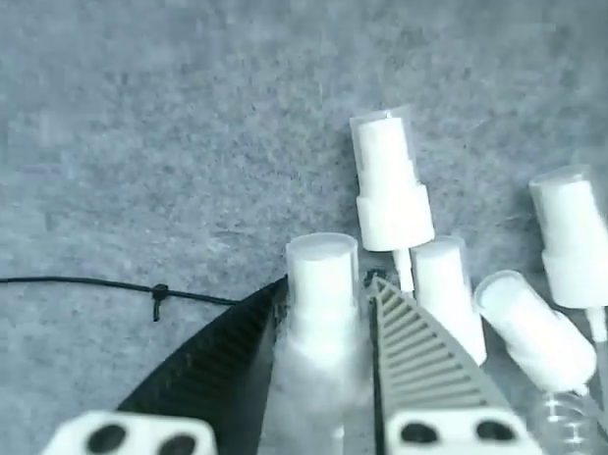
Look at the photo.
**If you stretched a string from the point at (438, 145) straight to the point at (18, 279), how long would it be, in cm? Answer in JSON.**
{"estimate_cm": 16.3}

**Tell me how far into the scene the point at (473, 155) sits, measured from the camera. Report lengths in cm. Answer in JSON.**
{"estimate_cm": 14.6}

**How far off is the point at (33, 132) from the point at (559, 22), in cm? Answer in JSON.**
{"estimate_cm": 17.5}

